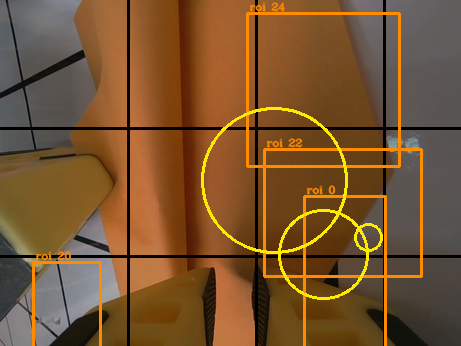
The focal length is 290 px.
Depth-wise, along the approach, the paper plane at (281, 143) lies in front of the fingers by 0.008 m.
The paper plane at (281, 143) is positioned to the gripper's right.
